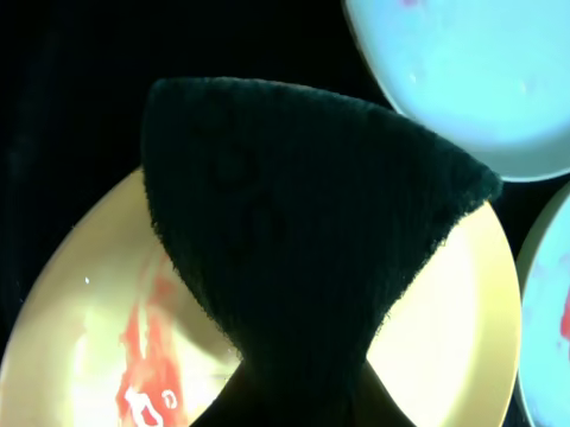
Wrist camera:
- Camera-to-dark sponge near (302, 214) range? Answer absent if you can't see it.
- 5.7cm
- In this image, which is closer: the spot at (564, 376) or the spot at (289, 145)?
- The spot at (289, 145)
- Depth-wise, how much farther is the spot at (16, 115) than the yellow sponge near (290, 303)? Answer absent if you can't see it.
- absent
